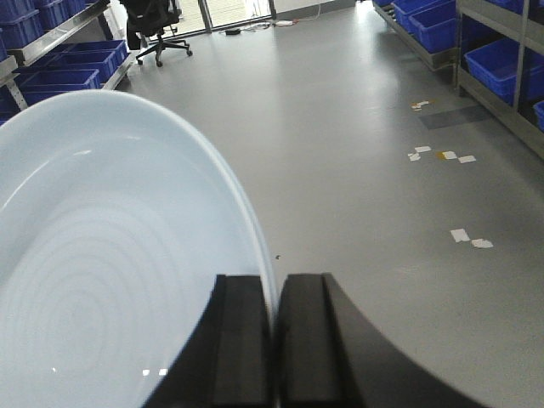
The camera's distance to the surface at [20, 19] comes out to 2.44 meters.
Seen from the camera, the surface at [131, 249] lies at a depth of 0.19 meters.
From the viewpoint of this photo, the large pale bluish-white plate seen at [103, 256] is 0.19 meters away.
The range from the camera to the surface at [344, 220] is 1.69 meters.
